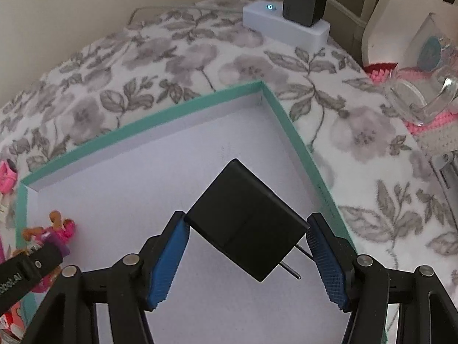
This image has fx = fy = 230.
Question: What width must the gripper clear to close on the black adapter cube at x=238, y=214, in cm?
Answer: I'd say 4.9 cm.

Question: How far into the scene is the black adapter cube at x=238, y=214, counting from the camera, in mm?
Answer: Its depth is about 103 mm.

